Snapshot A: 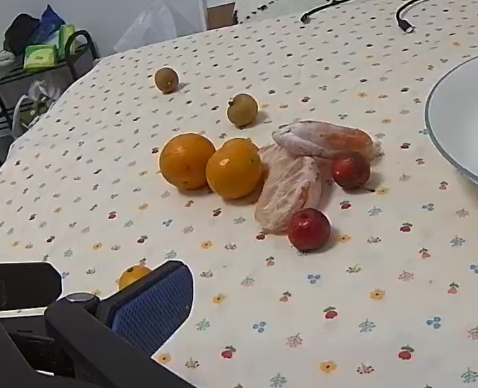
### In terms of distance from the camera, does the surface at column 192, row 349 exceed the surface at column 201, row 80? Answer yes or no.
No.

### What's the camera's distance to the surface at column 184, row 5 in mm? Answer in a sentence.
Looking through the camera, the surface at column 184, row 5 is about 1924 mm away.

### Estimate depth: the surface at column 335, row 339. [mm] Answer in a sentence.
The camera is separated from the surface at column 335, row 339 by 249 mm.

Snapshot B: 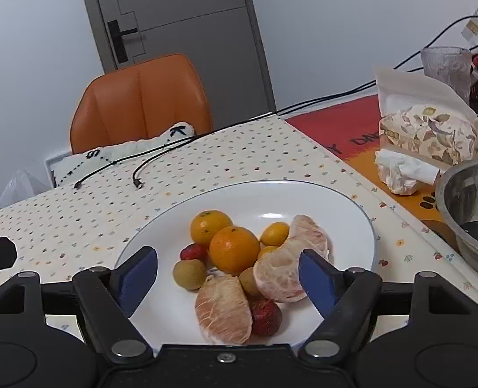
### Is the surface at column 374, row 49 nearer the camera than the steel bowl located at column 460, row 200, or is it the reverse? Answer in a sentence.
In the depth comparison of the surface at column 374, row 49 and the steel bowl located at column 460, row 200, the closer one is the steel bowl located at column 460, row 200.

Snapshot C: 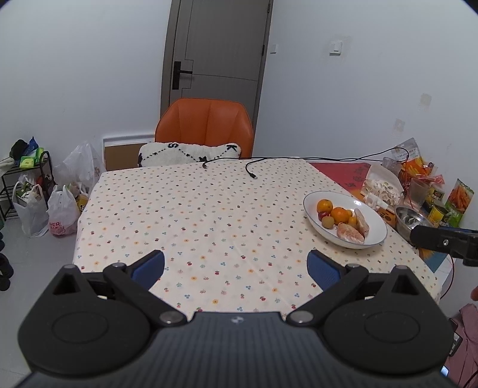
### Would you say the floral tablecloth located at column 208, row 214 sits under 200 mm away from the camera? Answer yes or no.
No.

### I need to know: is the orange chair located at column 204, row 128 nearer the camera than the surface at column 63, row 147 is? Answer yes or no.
Yes.

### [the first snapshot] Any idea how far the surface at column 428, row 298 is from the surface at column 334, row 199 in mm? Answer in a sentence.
Between the surface at column 428, row 298 and the surface at column 334, row 199, the distance is 107 mm.

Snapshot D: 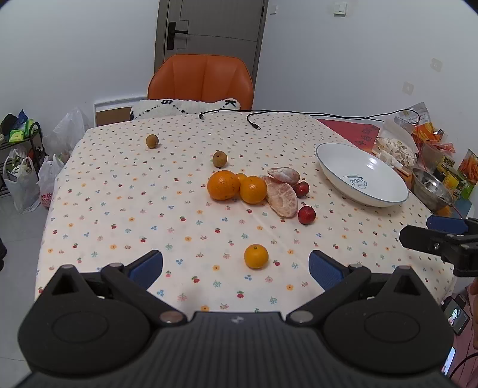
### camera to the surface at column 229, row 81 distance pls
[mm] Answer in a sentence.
The surface at column 229, row 81 sits 927 mm from the camera.

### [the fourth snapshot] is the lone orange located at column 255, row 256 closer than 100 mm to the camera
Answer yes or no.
No.

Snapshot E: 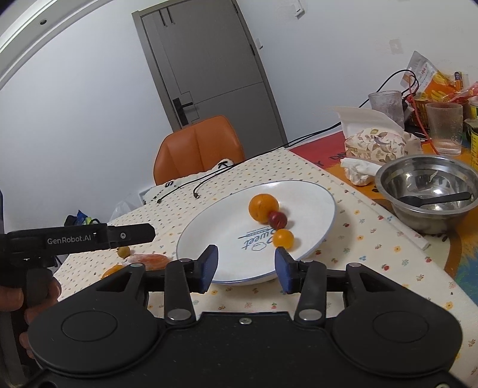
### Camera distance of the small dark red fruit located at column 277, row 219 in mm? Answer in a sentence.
From where the picture was taken, the small dark red fruit located at column 277, row 219 is about 287 mm away.

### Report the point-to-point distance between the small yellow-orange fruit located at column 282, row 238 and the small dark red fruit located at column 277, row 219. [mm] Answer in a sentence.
The direct distance between the small yellow-orange fruit located at column 282, row 238 and the small dark red fruit located at column 277, row 219 works out to 42 mm.

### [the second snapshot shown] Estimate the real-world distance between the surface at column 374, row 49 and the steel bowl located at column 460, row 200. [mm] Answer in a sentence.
The distance from the surface at column 374, row 49 to the steel bowl located at column 460, row 200 is 868 mm.

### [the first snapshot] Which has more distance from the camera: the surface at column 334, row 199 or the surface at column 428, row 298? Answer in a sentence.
Comparing how far the surface at column 428, row 298 and the surface at column 334, row 199 are from the camera, the farther is the surface at column 334, row 199.

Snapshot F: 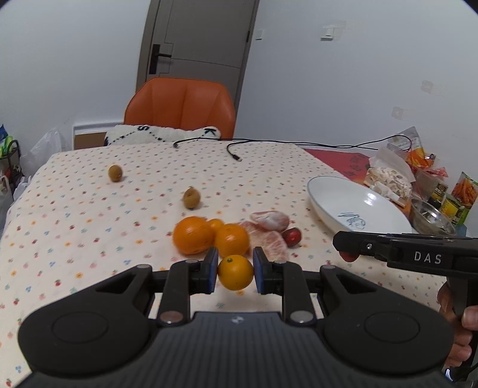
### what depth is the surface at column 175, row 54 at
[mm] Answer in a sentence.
The image puts the surface at column 175, row 54 at a depth of 1384 mm.

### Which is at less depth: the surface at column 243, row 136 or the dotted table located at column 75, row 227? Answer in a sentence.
In the comparison between the surface at column 243, row 136 and the dotted table located at column 75, row 227, the closer to the camera is the dotted table located at column 75, row 227.

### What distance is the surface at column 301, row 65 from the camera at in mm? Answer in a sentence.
Along the camera's viewing axis, the surface at column 301, row 65 is 1193 mm out.

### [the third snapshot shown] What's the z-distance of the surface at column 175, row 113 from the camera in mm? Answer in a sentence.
The depth of the surface at column 175, row 113 is 1025 mm.

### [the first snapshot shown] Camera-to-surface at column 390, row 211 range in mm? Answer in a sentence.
The depth at the surface at column 390, row 211 is 310 mm.

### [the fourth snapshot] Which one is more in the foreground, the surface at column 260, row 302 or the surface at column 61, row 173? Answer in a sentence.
For the surface at column 260, row 302 versus the surface at column 61, row 173, closer to the camera is the surface at column 260, row 302.

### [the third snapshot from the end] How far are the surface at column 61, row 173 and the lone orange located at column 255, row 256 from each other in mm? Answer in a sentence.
The distance from the surface at column 61, row 173 to the lone orange located at column 255, row 256 is 372 mm.

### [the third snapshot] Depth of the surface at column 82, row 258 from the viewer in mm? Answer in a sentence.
Looking through the camera, the surface at column 82, row 258 is about 296 mm away.

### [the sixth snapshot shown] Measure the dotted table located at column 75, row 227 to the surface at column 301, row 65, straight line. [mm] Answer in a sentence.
The real-world distance between the dotted table located at column 75, row 227 and the surface at column 301, row 65 is approximately 1454 mm.

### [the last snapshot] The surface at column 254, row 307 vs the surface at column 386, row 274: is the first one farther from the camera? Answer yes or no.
No.

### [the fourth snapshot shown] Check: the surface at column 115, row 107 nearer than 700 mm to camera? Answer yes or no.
No.

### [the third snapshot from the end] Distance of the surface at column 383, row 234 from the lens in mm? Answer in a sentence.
The surface at column 383, row 234 is at a depth of 298 mm.

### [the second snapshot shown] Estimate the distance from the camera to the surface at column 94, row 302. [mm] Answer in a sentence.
The camera is separated from the surface at column 94, row 302 by 73 mm.

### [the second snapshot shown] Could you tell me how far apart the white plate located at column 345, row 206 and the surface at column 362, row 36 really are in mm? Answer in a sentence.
The segment joining the white plate located at column 345, row 206 and the surface at column 362, row 36 has a length of 923 mm.

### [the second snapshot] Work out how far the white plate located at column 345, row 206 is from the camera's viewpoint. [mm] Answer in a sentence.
Measured from the camera, the white plate located at column 345, row 206 is 270 mm away.

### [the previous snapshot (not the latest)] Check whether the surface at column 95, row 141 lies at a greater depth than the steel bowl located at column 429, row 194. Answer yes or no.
Yes.

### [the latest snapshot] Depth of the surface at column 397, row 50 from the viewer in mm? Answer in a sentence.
The depth of the surface at column 397, row 50 is 650 mm.

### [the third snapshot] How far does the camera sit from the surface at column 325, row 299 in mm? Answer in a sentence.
The depth of the surface at column 325, row 299 is 68 mm.

